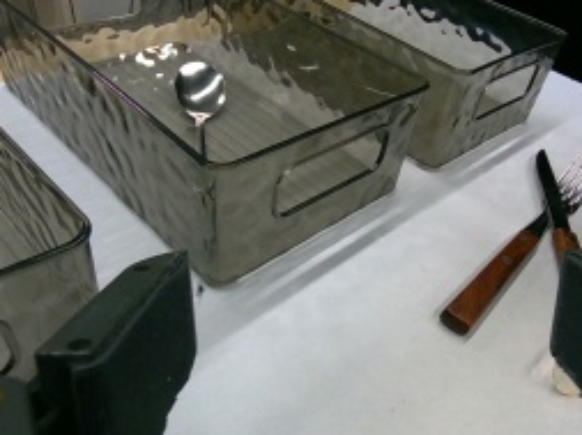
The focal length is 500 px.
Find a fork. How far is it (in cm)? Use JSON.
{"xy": [463, 314], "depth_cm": 25.2}
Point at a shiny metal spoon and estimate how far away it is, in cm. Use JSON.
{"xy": [198, 84], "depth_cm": 35.1}
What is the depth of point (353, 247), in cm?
29.0
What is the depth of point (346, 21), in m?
0.35
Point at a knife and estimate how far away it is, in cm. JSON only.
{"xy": [567, 235], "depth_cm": 31.1}
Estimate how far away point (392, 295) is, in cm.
26.8
